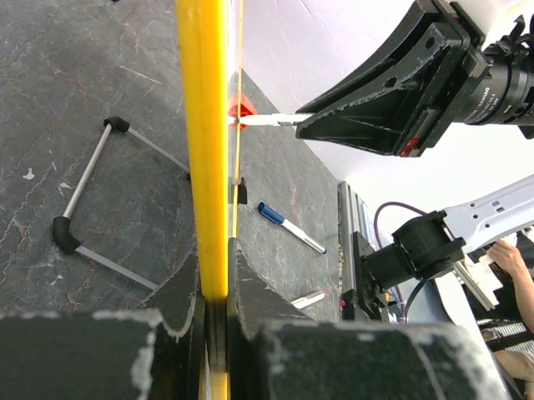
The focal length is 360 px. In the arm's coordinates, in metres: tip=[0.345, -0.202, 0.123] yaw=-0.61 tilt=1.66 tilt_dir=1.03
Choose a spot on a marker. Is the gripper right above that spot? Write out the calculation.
Marker: at (267, 212)
Spot straight below the gripper: (88, 343)
Gap right in the picture ≈ 0.183 m
Gap up in the picture ≈ 0.227 m
Picture right, in the arm's axes = (cos(yaw), sin(yaw)) = (cos(-0.61), sin(-0.61)) = (0.820, -0.573)
Picture up, in the arm's axes = (-sin(yaw), cos(yaw)) = (0.573, 0.820)
Move = gap right · picture right + gap up · picture up = 0.183 · (0.820, -0.573) + 0.227 · (0.573, 0.820) = (0.280, 0.081) m
New position = tip + move = (0.345, -0.202) + (0.280, 0.081) = (0.625, -0.121) m
Length of the move = √(0.280² + 0.081²) = 0.291 m
Lined up (within 0.02 m)? 0.291 ≥ 0.02, so no
